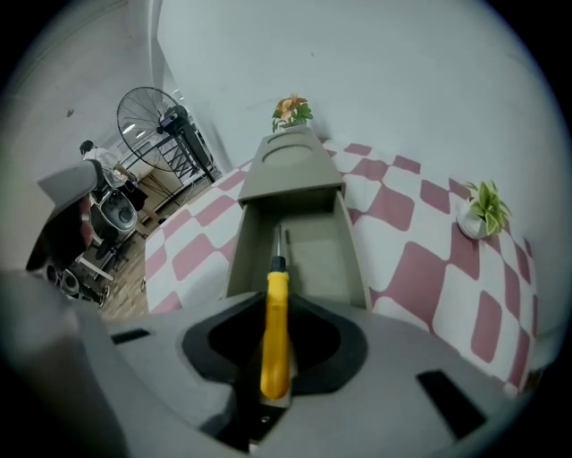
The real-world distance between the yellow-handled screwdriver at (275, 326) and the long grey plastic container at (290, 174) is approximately 15.0 centimetres.
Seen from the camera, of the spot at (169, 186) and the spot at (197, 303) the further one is the spot at (169, 186).
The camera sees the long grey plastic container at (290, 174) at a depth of 15.1 centimetres.
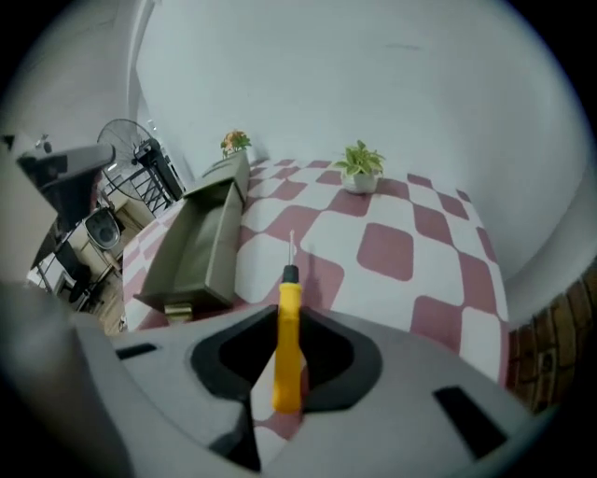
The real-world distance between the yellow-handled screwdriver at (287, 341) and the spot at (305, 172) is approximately 36.4 centimetres.
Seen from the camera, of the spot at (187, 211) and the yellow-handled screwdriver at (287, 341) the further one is the spot at (187, 211).
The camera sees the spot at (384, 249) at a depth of 16.1 centimetres.
